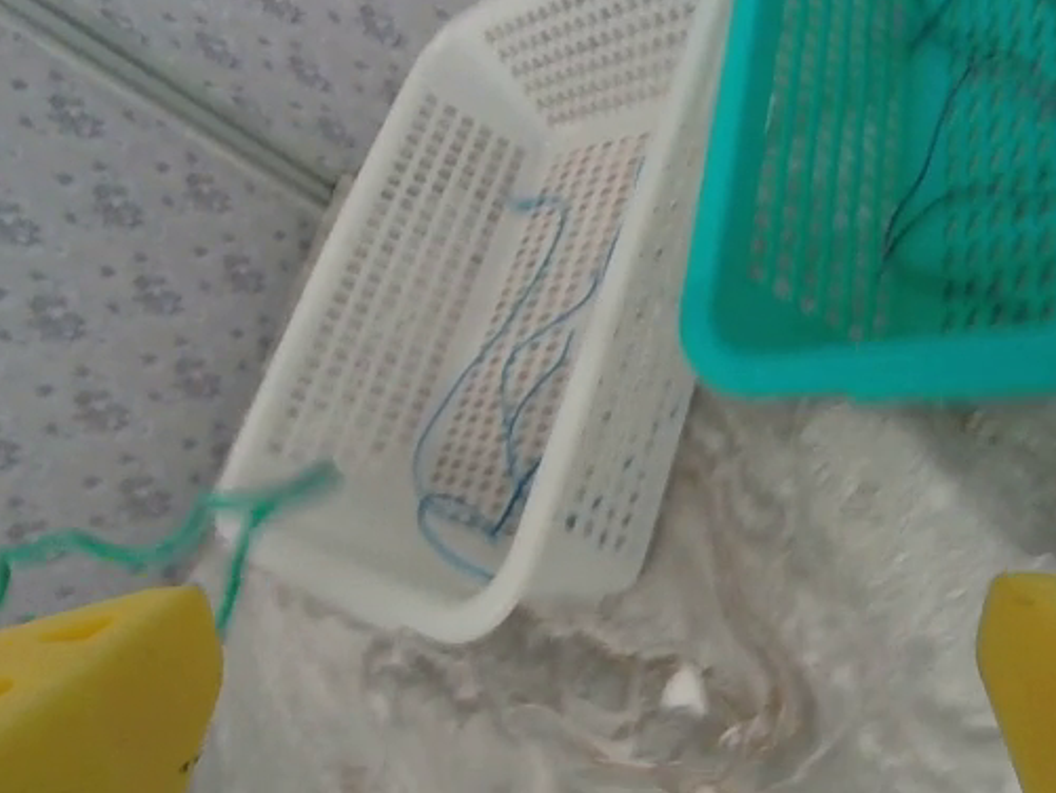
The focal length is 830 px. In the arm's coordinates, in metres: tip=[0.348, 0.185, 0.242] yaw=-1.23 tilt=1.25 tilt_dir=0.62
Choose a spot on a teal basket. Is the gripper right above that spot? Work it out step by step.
Teal basket: pixel (981, 180)
Going straight down, the gripper lands: right of the picture
Offset right in the picture ≈ 0.038 m, ignoring height (the point only appears left of the landing spot because of the viewpoint)
Offset up in the picture ≈ 0.224 m
Picture right, in the arm's axes = (cos(yaw), sin(yaw)) = (cos(-1.23), sin(-1.23)) = (0.334, -0.942)
Picture up, in the arm's axes = (-sin(yaw), cos(yaw)) = (0.942, 0.334)
Move = offset right × picture right + offset up × picture up = 0.038 × (0.334, -0.942) + 0.224 × (0.942, 0.334) = (0.224, 0.039) m
Target = tip + move = (0.348, 0.185) + (0.224, 0.039) = (0.572, 0.224) m
Length of the move = √(0.224² + 0.039²) = 0.227 m
Lined up (within 0.02 m)? 0.227 ≥ 0.02, so no
